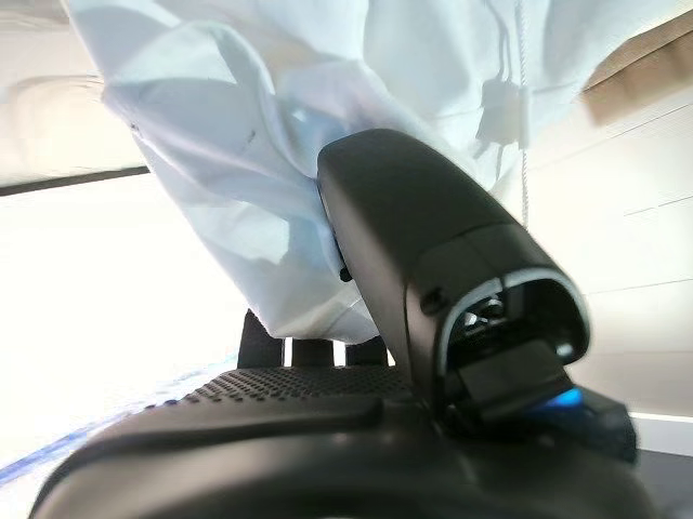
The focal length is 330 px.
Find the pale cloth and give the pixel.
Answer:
(218, 131)

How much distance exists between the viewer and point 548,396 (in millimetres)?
47
